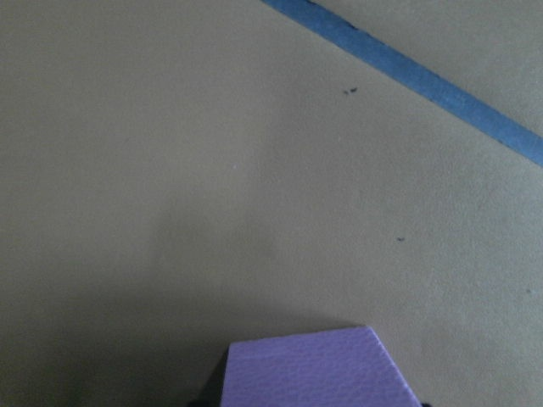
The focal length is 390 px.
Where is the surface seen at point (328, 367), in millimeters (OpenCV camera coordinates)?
(19, 57, 136)

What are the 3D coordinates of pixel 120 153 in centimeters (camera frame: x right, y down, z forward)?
(-6.2, -2.0, 15.8)

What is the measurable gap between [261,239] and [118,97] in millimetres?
81

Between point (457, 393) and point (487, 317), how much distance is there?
0.037 meters

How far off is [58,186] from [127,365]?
0.266ft

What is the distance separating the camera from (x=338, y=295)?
6.59 inches

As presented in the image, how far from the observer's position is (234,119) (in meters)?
0.158

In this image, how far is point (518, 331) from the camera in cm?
17.1

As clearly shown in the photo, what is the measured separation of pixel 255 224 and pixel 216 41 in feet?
0.244

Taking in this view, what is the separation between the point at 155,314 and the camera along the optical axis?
0.166 m

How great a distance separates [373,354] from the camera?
0.466 ft

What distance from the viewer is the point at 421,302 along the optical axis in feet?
0.553

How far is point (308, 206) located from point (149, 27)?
0.311ft

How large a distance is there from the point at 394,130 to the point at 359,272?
0.061 metres

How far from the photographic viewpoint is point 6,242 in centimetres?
16.1

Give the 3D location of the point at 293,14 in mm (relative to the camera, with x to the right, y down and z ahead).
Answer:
(8, -74, 154)

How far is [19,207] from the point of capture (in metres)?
0.160

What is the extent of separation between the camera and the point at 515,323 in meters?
0.171
